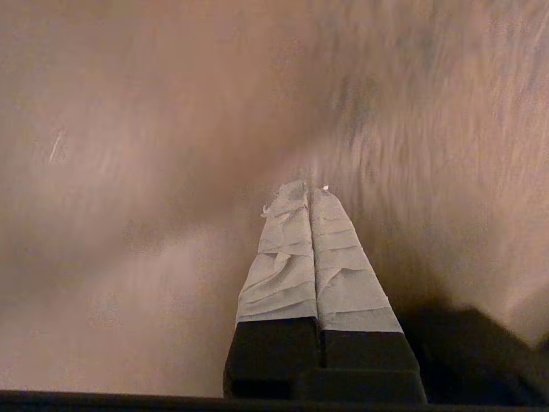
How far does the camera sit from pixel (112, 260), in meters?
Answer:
0.309 m
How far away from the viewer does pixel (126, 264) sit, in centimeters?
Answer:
31.7 cm
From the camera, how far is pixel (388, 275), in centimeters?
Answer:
53.2 cm
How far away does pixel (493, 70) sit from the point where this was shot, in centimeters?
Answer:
45.0 cm
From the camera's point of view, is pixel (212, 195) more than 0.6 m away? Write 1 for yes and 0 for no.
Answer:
0
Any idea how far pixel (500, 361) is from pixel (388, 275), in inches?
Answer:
6.5 in
